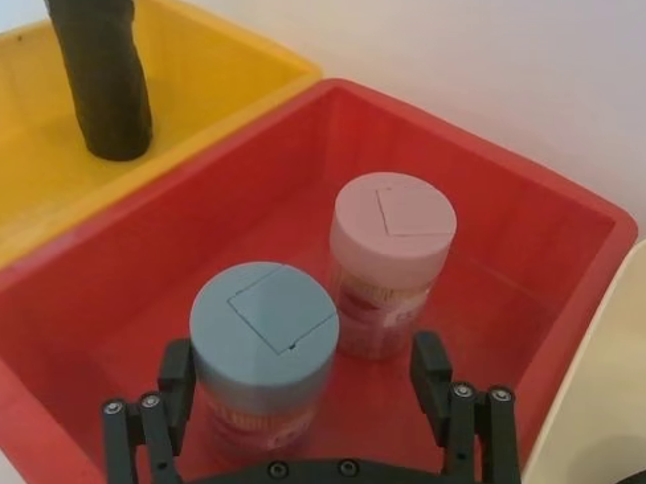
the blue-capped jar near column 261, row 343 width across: 1.9 inches
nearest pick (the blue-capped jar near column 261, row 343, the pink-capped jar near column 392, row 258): the blue-capped jar
